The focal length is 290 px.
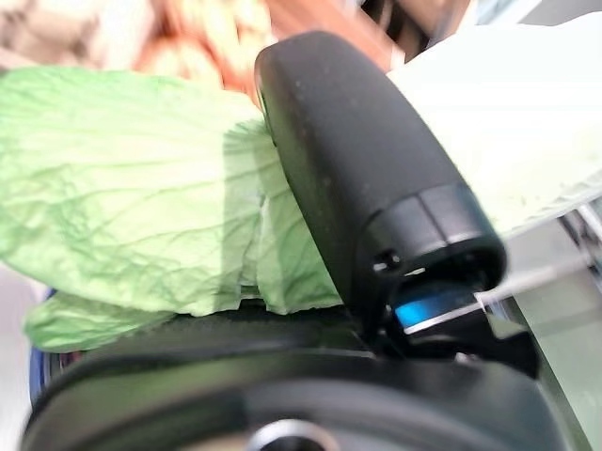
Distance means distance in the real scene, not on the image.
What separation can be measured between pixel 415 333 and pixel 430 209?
24 millimetres

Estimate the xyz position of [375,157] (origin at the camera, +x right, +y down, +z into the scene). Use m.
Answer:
(0.016, -0.013, 0.059)

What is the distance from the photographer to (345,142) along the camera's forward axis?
0.204 ft

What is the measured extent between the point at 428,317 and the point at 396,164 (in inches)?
1.20

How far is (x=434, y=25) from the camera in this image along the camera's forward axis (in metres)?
0.52

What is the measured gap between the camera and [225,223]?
8.7 centimetres

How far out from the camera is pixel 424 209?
0.171 ft

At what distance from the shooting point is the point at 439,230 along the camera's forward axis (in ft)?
0.17

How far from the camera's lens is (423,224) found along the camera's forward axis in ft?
0.17

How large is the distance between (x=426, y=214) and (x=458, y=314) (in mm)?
21

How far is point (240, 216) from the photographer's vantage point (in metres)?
0.09

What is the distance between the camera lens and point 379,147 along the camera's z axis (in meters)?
0.06

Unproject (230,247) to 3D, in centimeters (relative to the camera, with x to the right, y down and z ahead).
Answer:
(-2.0, 0.9, 8.7)

